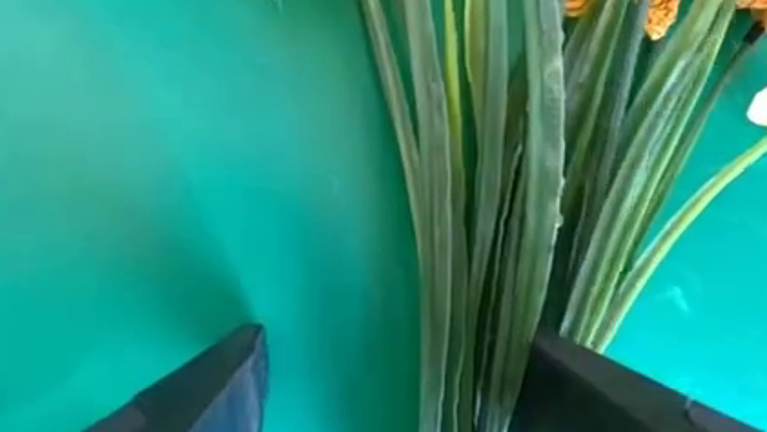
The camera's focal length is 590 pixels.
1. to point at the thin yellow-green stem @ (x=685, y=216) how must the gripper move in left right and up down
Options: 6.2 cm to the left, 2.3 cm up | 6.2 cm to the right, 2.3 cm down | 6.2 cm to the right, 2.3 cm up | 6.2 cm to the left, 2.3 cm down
6.2 cm to the right, 2.3 cm up
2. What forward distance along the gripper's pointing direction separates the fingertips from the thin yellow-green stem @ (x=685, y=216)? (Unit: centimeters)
1.7 cm.
